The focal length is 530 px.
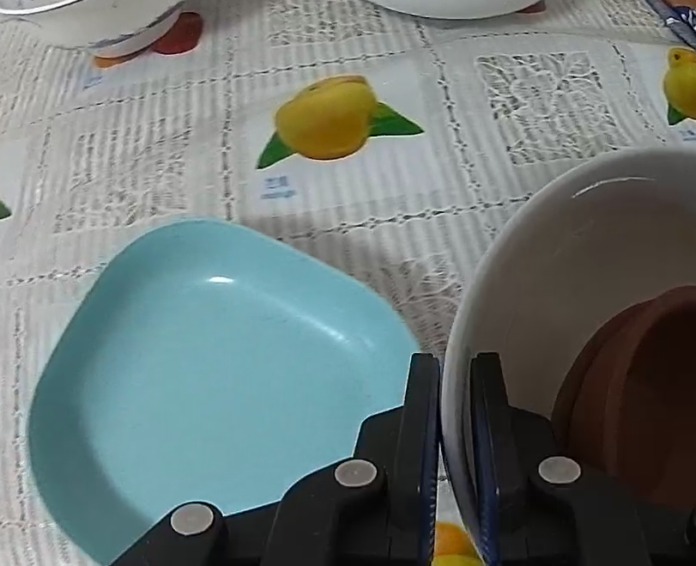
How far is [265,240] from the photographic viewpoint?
19.9cm

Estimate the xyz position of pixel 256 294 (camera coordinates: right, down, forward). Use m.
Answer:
(-0.038, 0.005, 0.214)

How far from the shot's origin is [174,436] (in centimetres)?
20.1

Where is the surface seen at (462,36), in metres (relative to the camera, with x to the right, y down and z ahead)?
(0.067, -0.154, 0.299)

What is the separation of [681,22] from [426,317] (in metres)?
0.301

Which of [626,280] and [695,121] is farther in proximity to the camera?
[695,121]

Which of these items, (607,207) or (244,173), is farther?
(244,173)

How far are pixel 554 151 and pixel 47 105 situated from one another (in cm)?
32.0

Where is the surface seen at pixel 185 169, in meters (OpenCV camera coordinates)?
(-0.087, -0.057, 0.265)

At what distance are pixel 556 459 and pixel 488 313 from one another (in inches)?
1.49

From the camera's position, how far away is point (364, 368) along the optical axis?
0.663ft

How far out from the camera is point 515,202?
249mm

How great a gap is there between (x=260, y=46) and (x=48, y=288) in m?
0.189

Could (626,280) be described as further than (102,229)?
No

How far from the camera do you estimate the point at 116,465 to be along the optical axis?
19.6 cm

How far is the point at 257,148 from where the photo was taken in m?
0.265

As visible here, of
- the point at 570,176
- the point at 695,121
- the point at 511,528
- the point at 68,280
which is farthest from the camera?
the point at 695,121

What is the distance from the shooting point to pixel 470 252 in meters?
0.238

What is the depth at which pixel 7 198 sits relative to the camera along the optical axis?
0.875ft

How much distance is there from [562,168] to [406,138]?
0.084 meters

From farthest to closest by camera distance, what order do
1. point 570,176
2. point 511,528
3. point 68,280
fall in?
point 68,280
point 570,176
point 511,528

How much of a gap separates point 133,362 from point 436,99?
0.668 ft

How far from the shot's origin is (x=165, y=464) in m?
0.197
